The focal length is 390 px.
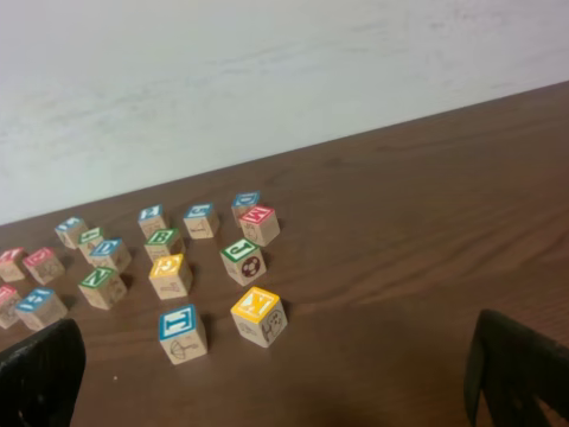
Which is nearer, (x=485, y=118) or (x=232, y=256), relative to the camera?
(x=232, y=256)

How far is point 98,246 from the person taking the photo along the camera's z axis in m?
0.43

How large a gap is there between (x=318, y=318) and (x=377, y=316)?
47 millimetres

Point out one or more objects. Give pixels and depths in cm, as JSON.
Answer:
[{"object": "yellow block", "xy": [259, 313], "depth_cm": 29.3}]

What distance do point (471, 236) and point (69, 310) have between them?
410mm

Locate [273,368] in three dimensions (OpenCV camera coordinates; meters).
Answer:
(-0.009, 0.115, 0.286)

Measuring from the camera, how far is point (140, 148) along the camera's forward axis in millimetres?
597

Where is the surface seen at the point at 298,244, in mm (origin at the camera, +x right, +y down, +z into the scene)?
(14, 33, 406)

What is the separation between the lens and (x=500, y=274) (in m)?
0.32

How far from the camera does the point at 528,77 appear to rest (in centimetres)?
61.8

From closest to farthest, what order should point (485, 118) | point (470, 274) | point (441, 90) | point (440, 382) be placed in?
point (440, 382) → point (470, 274) → point (485, 118) → point (441, 90)

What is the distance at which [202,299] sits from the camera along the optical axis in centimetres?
36.7

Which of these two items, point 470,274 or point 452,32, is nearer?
point 470,274

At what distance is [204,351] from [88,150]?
1.397 ft

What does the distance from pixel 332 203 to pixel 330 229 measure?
53 mm

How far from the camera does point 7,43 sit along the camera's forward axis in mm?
502

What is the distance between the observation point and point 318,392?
0.26m

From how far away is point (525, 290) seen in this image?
29.6cm
